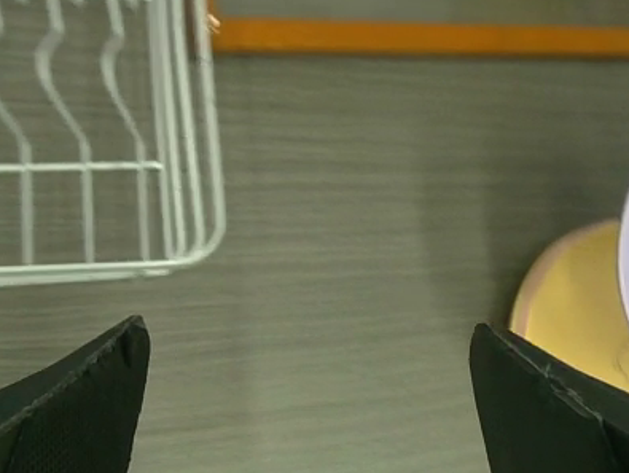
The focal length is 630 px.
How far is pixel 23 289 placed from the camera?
341 mm

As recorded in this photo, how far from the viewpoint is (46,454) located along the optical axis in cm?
9.1

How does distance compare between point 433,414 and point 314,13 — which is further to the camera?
point 314,13

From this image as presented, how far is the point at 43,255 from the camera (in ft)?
1.140

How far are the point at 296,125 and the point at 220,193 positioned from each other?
2.85 inches

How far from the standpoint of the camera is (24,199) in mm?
351

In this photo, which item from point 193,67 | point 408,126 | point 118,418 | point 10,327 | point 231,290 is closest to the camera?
point 118,418

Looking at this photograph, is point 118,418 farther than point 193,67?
No

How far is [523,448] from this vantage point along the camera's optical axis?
11.0 cm

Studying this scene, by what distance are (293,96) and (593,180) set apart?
0.779 feet

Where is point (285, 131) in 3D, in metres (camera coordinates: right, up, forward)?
(-0.018, 0.068, 0.410)

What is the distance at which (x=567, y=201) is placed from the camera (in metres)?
0.459

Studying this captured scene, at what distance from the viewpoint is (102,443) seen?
0.377 feet

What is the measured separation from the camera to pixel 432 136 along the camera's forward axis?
44.1cm

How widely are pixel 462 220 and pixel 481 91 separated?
4.10 inches

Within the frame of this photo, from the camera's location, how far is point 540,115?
18.62 inches

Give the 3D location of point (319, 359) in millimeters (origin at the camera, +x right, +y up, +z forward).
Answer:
(3, -74, 376)

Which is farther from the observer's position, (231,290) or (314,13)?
(314,13)

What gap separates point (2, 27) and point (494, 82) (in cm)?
33.2

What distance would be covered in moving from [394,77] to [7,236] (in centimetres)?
27.0

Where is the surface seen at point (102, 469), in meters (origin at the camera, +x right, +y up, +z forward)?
(-0.039, -0.043, 0.115)

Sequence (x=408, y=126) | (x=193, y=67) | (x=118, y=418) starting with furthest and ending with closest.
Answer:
(x=408, y=126) → (x=193, y=67) → (x=118, y=418)

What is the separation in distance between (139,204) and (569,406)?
31.6 centimetres
